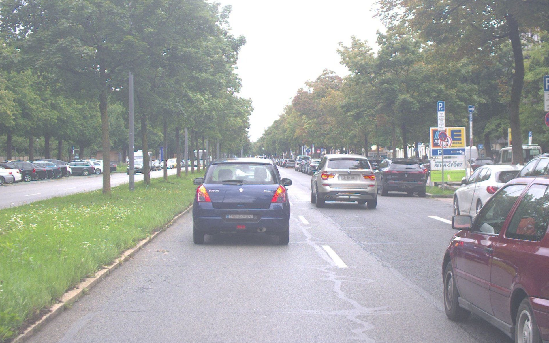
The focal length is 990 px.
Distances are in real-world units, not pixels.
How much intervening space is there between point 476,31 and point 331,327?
2485cm

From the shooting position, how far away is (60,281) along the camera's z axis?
31.3 ft

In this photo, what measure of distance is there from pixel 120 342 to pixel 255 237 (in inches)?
348

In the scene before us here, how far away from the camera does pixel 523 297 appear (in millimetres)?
6659

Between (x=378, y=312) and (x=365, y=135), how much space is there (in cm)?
6818

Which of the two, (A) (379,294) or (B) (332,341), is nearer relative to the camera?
(B) (332,341)

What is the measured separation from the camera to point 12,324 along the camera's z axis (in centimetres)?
757

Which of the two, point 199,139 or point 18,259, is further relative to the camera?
point 199,139

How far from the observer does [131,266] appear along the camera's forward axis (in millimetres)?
13420

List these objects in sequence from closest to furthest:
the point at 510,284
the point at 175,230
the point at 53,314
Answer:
1. the point at 510,284
2. the point at 53,314
3. the point at 175,230

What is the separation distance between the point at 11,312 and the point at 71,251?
3234mm

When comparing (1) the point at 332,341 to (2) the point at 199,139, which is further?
(2) the point at 199,139

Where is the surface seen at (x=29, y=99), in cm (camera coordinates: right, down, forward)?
(-1974, -582, 7962)

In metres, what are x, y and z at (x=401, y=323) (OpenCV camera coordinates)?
(1.18, 1.40, 9.16)

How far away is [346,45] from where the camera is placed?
52.7 meters

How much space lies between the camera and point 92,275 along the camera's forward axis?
11411mm

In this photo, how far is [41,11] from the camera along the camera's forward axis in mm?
27707

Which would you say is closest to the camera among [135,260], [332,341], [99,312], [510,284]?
[510,284]

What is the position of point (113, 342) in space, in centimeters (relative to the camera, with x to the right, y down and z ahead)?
(-133, 140, 813)

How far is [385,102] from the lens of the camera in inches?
2274

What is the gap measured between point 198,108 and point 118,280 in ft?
115

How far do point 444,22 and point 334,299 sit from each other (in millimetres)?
17099

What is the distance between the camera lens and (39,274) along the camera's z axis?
9.72 metres
